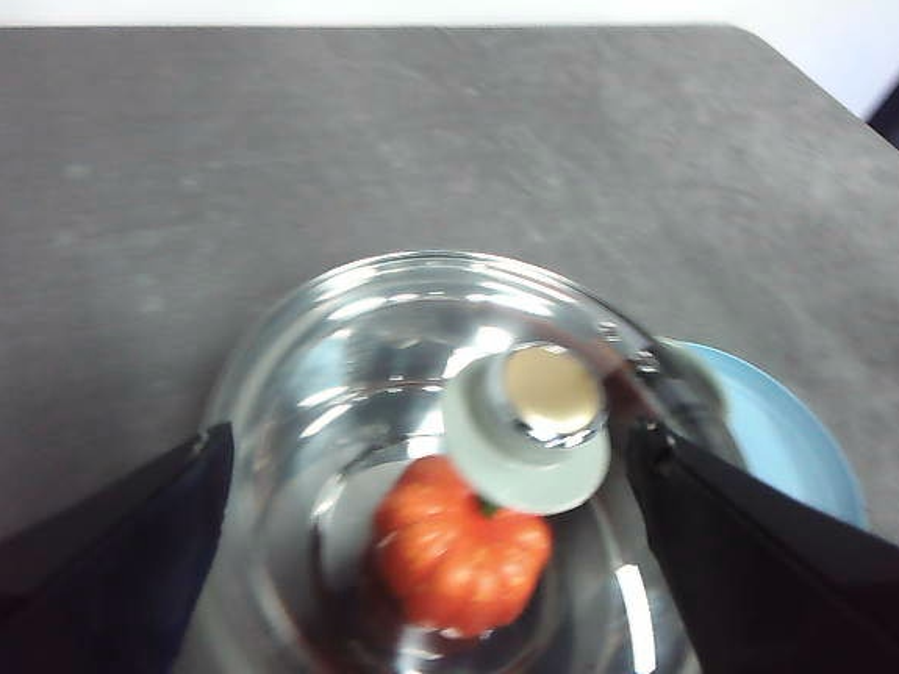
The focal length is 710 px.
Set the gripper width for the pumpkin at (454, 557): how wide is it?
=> I'd put it at 7.6 centimeters.
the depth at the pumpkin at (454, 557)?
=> Around 29.5 centimeters.
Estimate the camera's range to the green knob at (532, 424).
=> Somewhere near 25.0 centimeters.
